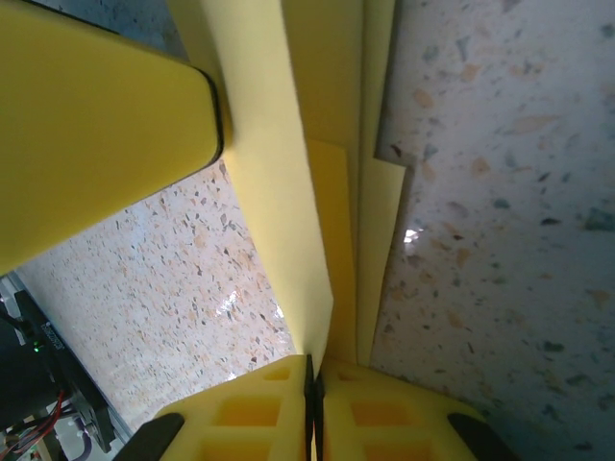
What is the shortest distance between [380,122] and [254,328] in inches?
2.81

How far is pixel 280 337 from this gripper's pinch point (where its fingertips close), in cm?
1.4

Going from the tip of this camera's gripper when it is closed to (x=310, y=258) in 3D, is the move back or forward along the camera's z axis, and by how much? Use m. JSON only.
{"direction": "back", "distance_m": 0.018}

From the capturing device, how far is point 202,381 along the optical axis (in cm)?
14.9

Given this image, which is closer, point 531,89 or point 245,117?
point 531,89

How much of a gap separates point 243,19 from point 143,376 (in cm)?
19.8

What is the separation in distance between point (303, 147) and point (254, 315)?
58 millimetres

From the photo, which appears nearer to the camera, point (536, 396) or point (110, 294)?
point (536, 396)

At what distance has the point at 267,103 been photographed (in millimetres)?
64

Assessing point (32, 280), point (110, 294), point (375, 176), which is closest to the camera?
point (375, 176)

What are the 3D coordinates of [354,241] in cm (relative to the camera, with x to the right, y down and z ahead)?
(0.8, 0.1, 7.0)

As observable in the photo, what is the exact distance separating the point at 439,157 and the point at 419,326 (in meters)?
0.031

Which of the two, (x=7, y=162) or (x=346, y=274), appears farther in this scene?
(x=346, y=274)

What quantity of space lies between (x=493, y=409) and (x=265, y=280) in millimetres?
57

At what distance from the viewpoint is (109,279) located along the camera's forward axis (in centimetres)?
18.8

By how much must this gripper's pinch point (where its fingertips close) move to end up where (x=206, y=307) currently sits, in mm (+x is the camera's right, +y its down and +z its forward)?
(-36, -10, 32)

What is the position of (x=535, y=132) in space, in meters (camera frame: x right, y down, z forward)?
(0.029, -0.013, 0.047)

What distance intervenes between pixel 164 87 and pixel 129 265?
0.128m

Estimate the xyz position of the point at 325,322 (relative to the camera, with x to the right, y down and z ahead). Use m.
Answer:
(0.003, 0.018, 0.078)

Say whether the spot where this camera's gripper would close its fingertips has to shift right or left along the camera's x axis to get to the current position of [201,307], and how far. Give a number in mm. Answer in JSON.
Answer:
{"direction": "left", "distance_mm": 38}

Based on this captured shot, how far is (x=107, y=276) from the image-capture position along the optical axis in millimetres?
189

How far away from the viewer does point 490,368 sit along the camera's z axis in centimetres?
6.2

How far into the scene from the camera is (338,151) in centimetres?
6.3

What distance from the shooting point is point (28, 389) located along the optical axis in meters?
0.325

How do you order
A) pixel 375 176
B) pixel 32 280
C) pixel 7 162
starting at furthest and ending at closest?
1. pixel 32 280
2. pixel 375 176
3. pixel 7 162

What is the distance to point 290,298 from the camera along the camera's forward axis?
0.088 m

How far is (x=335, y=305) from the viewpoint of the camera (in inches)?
2.99
